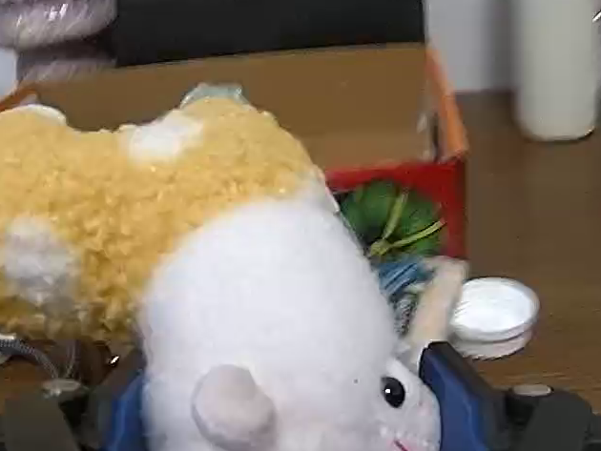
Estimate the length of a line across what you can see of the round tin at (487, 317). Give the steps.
Real size ≈ 3.6 cm
Endpoints: (454, 307), (534, 332)
Apparent size = √((534 − 454)² + (332 − 307)²) = 84 px
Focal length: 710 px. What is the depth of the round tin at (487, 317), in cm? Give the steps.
Distance = focal length × real size / apparent size = 710 × 3.6 / 84 = 30.4 cm
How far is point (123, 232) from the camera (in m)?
0.13
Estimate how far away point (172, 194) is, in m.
0.13
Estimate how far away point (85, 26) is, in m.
0.58
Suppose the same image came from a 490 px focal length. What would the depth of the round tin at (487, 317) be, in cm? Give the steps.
Distance = focal length × real size / apparent size = 490 × 3.6 / 84 = 21.0 cm
